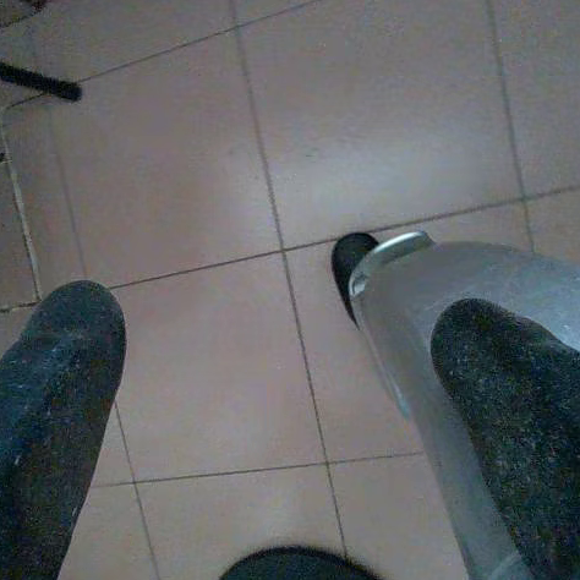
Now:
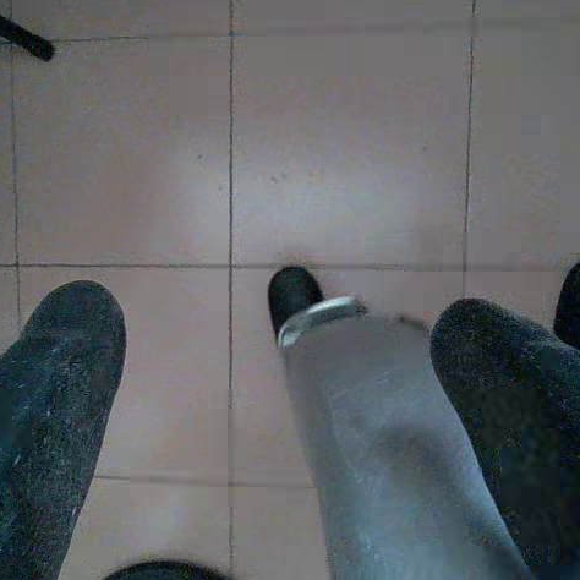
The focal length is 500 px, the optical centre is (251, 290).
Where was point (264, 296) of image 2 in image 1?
[328, 271]
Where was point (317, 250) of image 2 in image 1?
[365, 215]
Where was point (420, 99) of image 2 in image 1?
[438, 38]
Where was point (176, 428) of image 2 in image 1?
[265, 418]
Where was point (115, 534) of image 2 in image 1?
[229, 528]
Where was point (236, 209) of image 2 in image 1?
[277, 195]
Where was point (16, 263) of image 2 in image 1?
hidden
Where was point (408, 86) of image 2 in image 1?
[422, 28]
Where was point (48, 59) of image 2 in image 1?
[78, 99]
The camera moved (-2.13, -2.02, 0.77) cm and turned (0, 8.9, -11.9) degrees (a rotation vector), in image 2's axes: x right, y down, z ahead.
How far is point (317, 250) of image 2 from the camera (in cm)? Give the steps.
Match in image 1: (365, 215)
Lens distortion: small
With the camera's turn undone = (365, 215) rotated by (0, -8.9, 11.9) degrees = (299, 233)
Parallax in x = 299 - 317 = -18 px
Pixels from centre = 299 - 251 = 48 px
Depth = (focal length × move right - pixels from centre × move ahead) / parallax = (500 × (-2.13) - 48 × 0.77) / (-18) = (-1065 - 36.96) / (-18) = -1101.96 / (-18) = 61.2 cm
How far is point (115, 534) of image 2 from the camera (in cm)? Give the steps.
Match in image 1: (229, 528)
Lens distortion: small
With the camera's turn undone = (229, 528) rotated by (0, -8.9, 11.9) degrees = (100, 516)
Parallax in y = 516 - 534 = -18 px
Pixels from centre = 516 - 290 = 226 px
Depth = (focal length × move down - pixels from centre × move ahead) / parallax = (500 × (-2.02) - 226 × 0.77) / (-18) = (-1010 - 174.02) / (-18) = -1184.02 / (-18) = 65.8 cm
